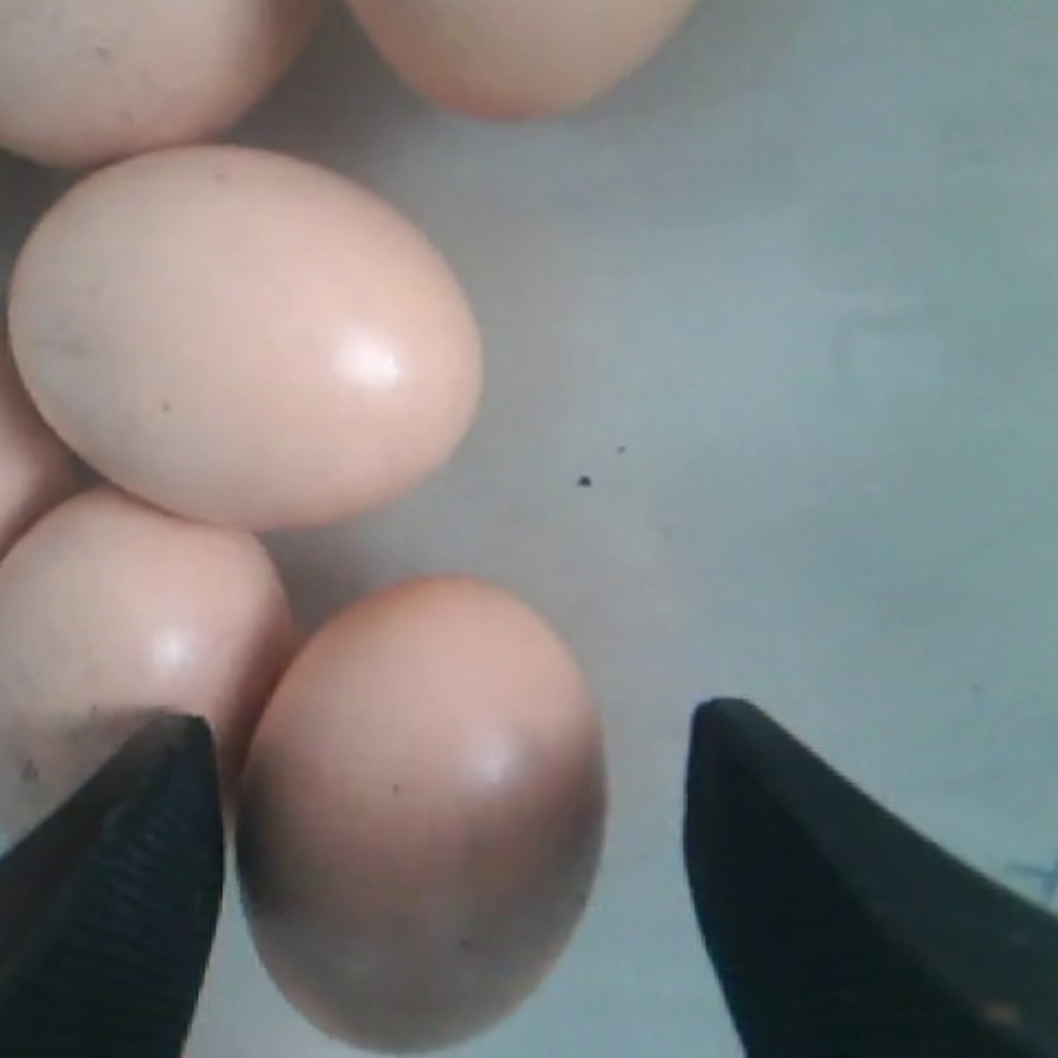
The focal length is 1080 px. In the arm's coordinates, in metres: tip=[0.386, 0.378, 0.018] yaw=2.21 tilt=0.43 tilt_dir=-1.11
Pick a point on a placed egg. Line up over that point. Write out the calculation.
Placed egg: pixel (422, 810)
Where the gripper would land: (448, 792)
Gap right in the picture ≈ 0.003 m
Gap up in the picture ≈ 0.007 m
Picture right, in the arm's axes = (cos(yaw), sin(yaw)) = (cos(2.21), sin(2.21)) = (-0.597, 0.803)
Picture up, in the arm's axes = (-sin(yaw), cos(yaw)) = (-0.803, -0.597)
Move = gap right × picture right + gap up × picture up = 0.003 × (-0.597, 0.803) + 0.007 × (-0.803, -0.597) = (-0.007, -0.002) m
Goal = tip + move = (0.386, 0.378) + (-0.007, -0.002) = (0.379, 0.376) m
Distance to move = √((-0.007)² + (-0.002)²) = 0.007 m
Lined up already (within 0.02 m)? 0.007 < 0.02, so yes
